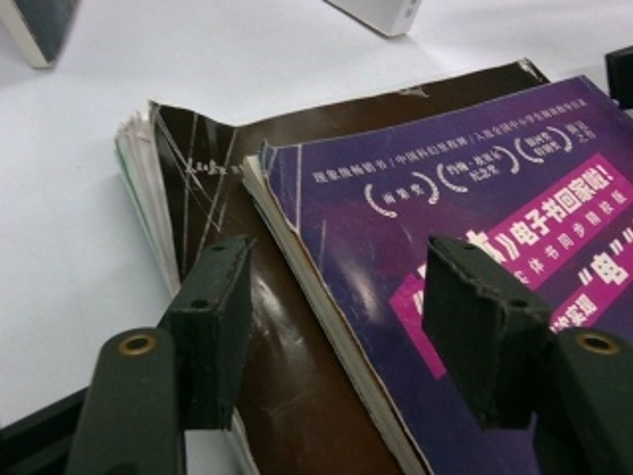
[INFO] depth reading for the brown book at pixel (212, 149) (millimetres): 140
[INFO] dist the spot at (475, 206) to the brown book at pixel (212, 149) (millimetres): 92
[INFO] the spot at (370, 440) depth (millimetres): 109
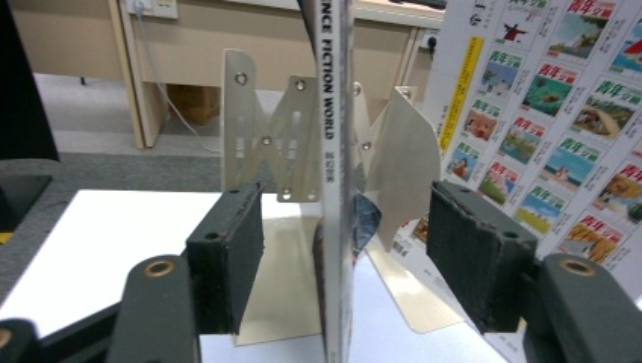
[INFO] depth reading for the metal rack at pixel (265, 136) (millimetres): 298
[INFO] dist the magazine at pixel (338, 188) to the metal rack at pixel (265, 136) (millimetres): 198
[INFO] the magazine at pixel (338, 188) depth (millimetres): 112
